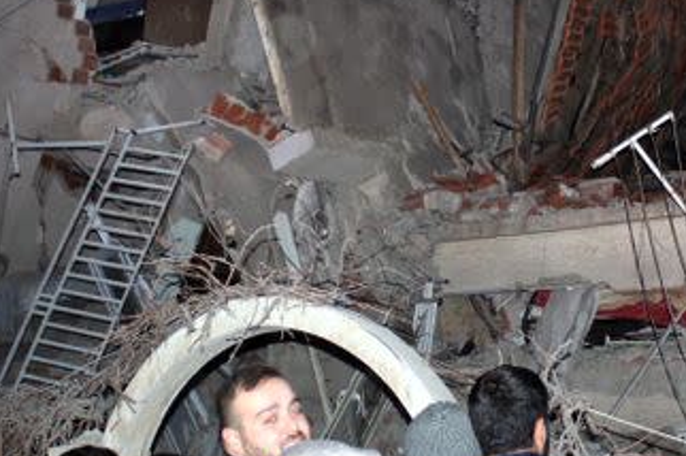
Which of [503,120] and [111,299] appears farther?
[503,120]

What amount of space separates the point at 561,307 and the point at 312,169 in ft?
8.51

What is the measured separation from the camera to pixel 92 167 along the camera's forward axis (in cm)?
1185

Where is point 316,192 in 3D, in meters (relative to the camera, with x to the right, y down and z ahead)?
(-0.24, -0.32, 11.05)

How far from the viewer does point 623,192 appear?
33.3 ft

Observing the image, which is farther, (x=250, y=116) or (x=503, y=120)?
(x=503, y=120)

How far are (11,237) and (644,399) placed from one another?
6.80m

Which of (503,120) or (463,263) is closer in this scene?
(463,263)

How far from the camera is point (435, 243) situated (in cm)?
1104

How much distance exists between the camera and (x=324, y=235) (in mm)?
10647

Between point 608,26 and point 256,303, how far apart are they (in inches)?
279

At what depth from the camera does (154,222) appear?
10.9m

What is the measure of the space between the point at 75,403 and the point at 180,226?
388 cm

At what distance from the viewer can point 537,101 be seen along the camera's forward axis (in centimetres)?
1241

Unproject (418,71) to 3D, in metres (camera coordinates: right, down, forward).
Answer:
(0.81, -1.66, 12.76)

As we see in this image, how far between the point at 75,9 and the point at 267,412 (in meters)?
8.92

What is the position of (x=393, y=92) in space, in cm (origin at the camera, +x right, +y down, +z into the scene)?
(51, -137, 1219)

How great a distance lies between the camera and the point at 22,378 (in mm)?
10666

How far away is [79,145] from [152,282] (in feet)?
5.79

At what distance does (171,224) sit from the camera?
1122cm

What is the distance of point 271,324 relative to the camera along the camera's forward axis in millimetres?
6884
